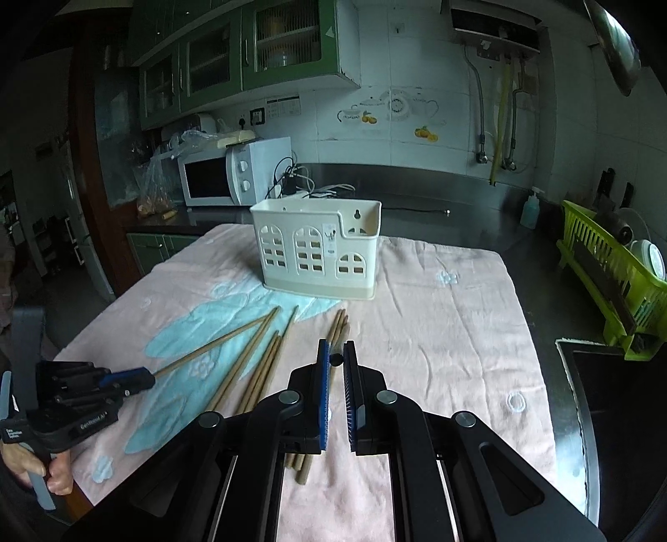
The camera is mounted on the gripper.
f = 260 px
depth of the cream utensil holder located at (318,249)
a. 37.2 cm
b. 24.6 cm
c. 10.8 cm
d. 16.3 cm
a
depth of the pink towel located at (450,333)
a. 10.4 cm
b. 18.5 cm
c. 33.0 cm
c
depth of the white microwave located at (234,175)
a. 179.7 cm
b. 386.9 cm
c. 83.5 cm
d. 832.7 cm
c
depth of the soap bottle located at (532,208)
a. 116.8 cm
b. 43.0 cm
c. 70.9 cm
c
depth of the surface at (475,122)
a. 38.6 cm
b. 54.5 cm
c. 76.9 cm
c
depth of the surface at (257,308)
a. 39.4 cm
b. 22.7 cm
a
